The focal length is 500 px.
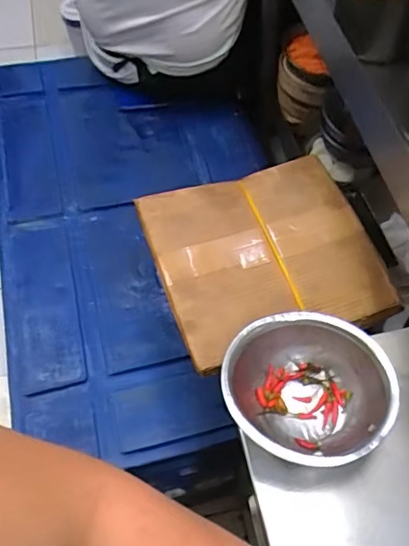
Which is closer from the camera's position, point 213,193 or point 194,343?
point 194,343

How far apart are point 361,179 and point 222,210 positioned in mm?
436

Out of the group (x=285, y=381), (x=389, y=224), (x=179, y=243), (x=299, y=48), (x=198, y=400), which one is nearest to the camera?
(x=285, y=381)

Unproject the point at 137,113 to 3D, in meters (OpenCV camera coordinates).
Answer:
(-0.156, -0.379, 1.285)

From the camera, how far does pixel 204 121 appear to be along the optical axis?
1266 millimetres

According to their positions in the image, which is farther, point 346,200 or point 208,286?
point 346,200

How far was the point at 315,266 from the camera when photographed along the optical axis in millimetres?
687

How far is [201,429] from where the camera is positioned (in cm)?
83.6

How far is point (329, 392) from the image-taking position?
561mm

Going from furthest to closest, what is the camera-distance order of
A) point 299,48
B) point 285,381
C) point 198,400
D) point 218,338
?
point 299,48
point 198,400
point 218,338
point 285,381

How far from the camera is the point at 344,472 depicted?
0.52 m

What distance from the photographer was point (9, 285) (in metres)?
1.05

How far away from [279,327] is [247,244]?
19.1cm

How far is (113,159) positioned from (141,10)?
12.40 inches

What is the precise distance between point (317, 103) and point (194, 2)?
310mm

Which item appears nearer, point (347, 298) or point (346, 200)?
point (347, 298)

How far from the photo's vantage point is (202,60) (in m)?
1.15

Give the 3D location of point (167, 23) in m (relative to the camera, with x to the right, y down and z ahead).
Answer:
(-0.068, -0.501, 1.092)

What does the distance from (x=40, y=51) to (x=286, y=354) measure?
2.11m

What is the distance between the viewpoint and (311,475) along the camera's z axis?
20.71 inches

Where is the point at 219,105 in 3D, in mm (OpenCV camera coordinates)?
(42, -393, 1246)

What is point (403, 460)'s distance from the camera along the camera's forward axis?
531 millimetres

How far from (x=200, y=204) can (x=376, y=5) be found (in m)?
0.43
